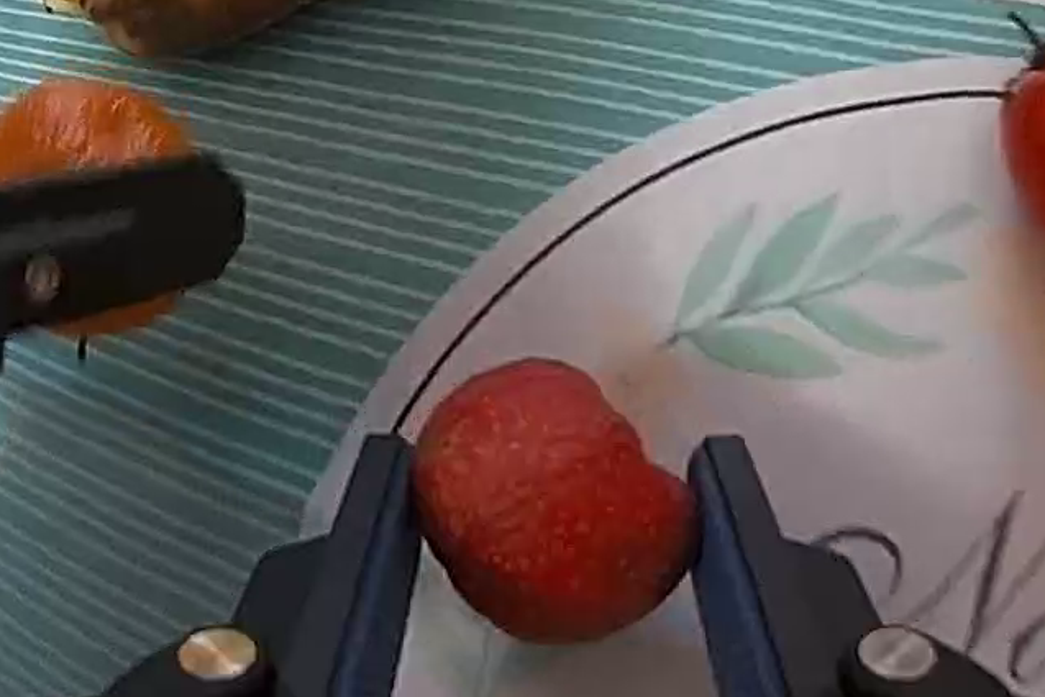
Is the mandarin at 73,133's center x pixel coordinate less than the red strawberry at 548,502's?
1) no
2) yes
2) yes
In which direction, leftward or rightward from the camera, would a sideways sweep of the red strawberry at 548,502 bring it into contact with the mandarin at 73,133?
1) rightward
2) leftward
2) leftward
